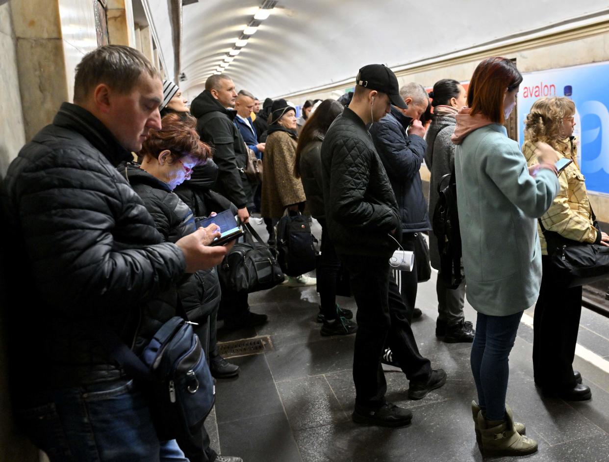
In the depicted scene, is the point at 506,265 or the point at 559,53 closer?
the point at 506,265

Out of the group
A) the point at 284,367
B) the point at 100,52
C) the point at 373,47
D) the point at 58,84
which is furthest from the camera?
the point at 373,47

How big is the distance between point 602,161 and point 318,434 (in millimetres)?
5473

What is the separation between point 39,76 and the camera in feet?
6.61

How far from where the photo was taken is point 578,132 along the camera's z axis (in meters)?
6.98

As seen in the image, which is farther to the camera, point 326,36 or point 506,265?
point 326,36

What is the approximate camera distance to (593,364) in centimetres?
368

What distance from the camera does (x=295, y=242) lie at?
488cm

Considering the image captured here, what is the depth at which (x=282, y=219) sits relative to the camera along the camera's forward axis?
513 cm

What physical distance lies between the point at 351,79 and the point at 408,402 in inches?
557

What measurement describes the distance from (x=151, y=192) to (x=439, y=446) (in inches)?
77.3

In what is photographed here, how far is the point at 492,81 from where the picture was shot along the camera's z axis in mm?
2422

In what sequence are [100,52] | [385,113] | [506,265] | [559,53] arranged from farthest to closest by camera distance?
[559,53] > [385,113] > [506,265] > [100,52]

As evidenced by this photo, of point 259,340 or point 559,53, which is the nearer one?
point 259,340

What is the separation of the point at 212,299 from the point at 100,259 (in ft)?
4.75

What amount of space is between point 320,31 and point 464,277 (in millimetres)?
13510

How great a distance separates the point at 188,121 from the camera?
268 centimetres

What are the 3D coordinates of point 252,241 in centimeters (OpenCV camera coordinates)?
(-42, 8, 442)

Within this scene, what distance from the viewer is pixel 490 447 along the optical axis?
271 centimetres

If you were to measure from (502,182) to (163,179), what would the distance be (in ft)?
5.00

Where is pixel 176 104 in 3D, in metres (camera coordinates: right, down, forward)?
(-0.84, -0.83, 3.56)

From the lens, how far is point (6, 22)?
73.0 inches

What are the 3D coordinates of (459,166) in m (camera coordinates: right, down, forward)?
(0.75, -0.32, 2.65)
